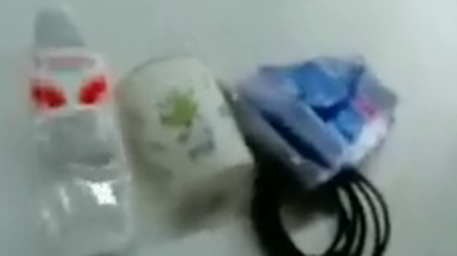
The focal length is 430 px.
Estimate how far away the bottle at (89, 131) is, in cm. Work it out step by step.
Actual size ≈ 4.9 cm
Edges: (35, 137), (120, 128)
Size in the image = √((120 − 35)² + (137 − 128)²) = 85 px
Depth = focal length × actual size ÷ size in the image = 430 × 4.9 ÷ 85 = 24.8 cm
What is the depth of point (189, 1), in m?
0.460
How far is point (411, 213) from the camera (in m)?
0.348
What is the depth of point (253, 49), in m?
0.438
